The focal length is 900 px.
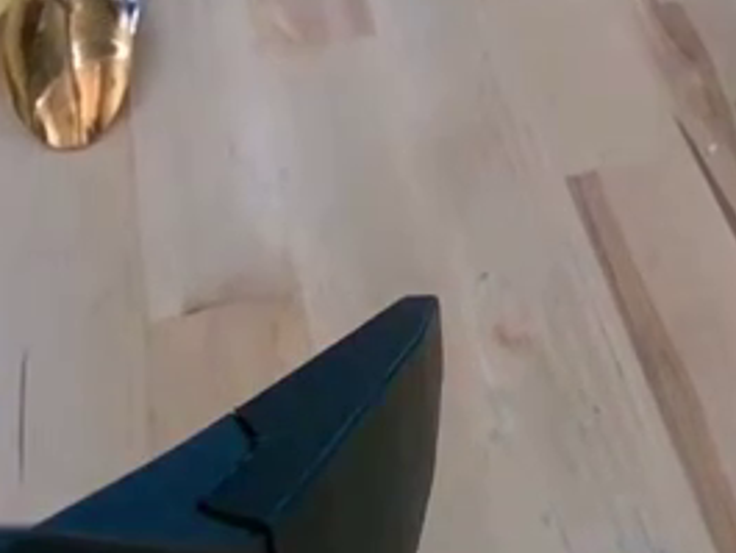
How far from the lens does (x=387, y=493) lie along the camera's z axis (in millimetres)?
85

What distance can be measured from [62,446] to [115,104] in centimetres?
11.6

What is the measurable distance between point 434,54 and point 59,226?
0.133 meters

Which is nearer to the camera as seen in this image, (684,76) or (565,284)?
(565,284)

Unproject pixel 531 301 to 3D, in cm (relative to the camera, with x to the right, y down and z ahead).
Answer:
(4.9, 0.7, 26.8)

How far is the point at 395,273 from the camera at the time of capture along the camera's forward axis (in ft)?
0.919

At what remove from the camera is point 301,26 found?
0.336 metres

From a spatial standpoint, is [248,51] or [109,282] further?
[248,51]

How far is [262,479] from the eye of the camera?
0.069 m

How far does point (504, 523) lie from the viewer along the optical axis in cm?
23.9

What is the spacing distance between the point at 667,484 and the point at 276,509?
7.66 inches

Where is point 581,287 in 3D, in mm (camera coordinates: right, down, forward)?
(64, 4, 267)

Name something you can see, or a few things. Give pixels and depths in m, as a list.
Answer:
- gold spoon [79,45]: 0.326 m

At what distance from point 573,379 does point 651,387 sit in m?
0.022

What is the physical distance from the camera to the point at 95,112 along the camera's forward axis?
0.322 meters

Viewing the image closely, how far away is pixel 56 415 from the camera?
0.276 meters

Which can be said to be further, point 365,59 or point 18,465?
point 365,59

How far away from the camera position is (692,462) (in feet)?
0.776
